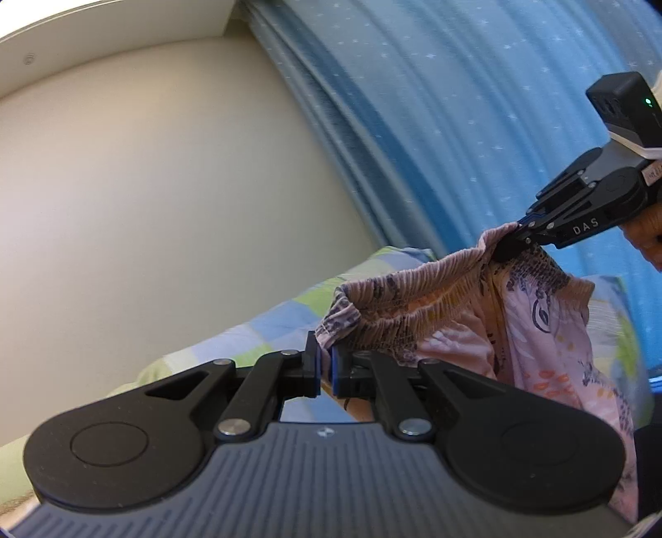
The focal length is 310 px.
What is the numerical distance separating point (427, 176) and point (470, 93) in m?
0.358

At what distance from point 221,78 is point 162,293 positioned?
1.094 meters

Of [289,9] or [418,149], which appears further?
[289,9]

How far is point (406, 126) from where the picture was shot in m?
1.047

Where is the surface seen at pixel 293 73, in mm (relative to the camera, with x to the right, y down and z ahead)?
(-160, -972, 1339)

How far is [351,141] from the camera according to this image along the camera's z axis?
1.238 meters

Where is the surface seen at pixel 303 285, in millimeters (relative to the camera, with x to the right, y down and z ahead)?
(-78, 68, 1111)

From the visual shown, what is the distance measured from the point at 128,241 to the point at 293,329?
2.109 ft

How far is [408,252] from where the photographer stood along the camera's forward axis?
111.0cm

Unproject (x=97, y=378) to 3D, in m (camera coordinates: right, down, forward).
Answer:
(-0.703, 0.345, 0.713)

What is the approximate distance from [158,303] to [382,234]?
35.38 inches

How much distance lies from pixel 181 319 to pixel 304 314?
16.03 inches

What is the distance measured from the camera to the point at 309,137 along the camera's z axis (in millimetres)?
1367

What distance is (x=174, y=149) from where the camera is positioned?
1069 millimetres

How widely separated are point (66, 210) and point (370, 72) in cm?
128.3

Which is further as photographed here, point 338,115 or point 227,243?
point 338,115

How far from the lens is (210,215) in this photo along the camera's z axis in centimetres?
105.0

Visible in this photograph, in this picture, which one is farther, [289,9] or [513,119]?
[289,9]

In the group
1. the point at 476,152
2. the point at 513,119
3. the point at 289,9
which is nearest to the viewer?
the point at 513,119

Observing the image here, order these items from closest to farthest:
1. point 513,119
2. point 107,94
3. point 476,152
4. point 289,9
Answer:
point 513,119 → point 476,152 → point 107,94 → point 289,9

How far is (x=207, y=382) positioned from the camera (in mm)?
80

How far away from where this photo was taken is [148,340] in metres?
0.829

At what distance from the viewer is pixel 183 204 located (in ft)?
3.346
